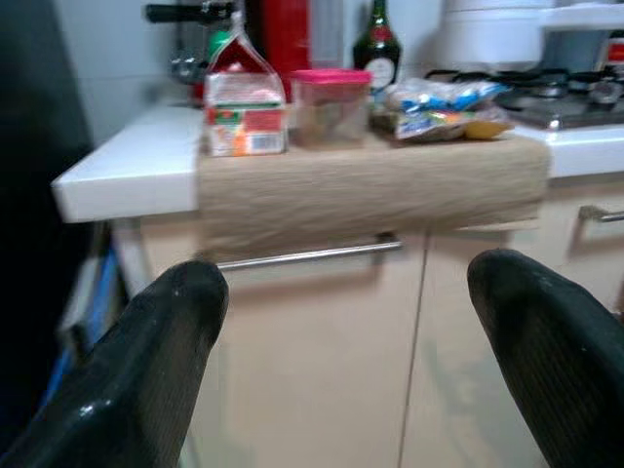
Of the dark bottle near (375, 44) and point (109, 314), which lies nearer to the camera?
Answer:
point (109, 314)
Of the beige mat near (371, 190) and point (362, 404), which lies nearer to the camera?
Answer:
beige mat near (371, 190)
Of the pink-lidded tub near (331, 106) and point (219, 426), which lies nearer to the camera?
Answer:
pink-lidded tub near (331, 106)
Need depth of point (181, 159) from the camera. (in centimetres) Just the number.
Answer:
35.7
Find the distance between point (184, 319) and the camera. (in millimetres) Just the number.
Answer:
76
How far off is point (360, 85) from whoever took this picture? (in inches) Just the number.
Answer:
13.5
